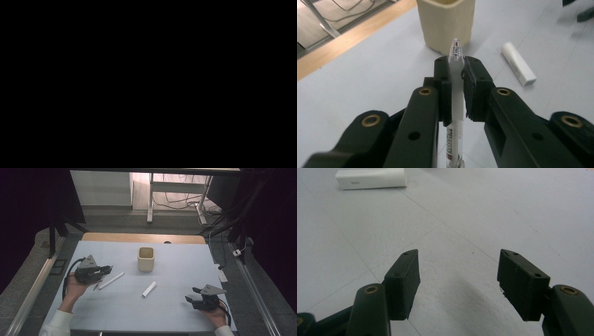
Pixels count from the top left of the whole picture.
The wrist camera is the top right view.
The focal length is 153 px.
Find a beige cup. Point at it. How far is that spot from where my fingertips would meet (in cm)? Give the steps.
Where the fingertips would meet: at (452, 77), depth ≈ 10.8 cm
Beige cup: at (446, 21), depth ≈ 23.7 cm
Ahead = object depth - fingertip depth = 23.7 - 10.8 = 12.9 cm
Right of the fingertips ≈ -0.3 cm
Down from the fingertips ≈ -9.3 cm
Straight-line distance = √(ahead² + right² + down²) = √(12.9² + (-0.3)² + (-9.3)²) = 15.9 cm
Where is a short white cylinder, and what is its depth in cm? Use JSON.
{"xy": [518, 63], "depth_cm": 26.5}
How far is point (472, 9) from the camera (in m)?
0.26
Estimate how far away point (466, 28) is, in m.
0.28
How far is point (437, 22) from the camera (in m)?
0.25
